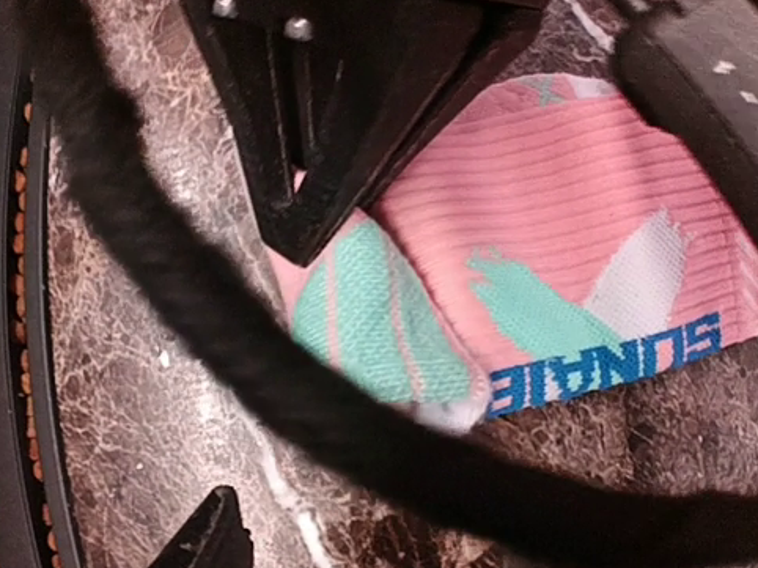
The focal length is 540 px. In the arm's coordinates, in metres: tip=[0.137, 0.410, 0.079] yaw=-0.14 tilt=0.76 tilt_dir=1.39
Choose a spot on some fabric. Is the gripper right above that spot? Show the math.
Fabric: pixel (582, 263)
Going straight down, the gripper lands at: (373, 472)
Error right in the picture ~ 0.056 m
Error up in the picture ~ 0.055 m
Picture right, in the arm's axes = (cos(yaw), sin(yaw)) = (cos(-0.14), sin(-0.14)) = (0.990, -0.140)
Picture up, in the arm's axes = (-sin(yaw), cos(yaw)) = (0.140, 0.990)
Move = error right * picture right + error up * picture up = 0.056 * (0.990, -0.140) + 0.055 * (0.140, 0.990) = (0.063, 0.047) m
New position = tip + move = (0.137, 0.410) + (0.063, 0.047) = (0.200, 0.457) m
Distance to move = sqrt(0.063**2 + 0.047**2) = 0.079 m
Lined up (within 0.02 m)? 0.079 >= 0.02, so no
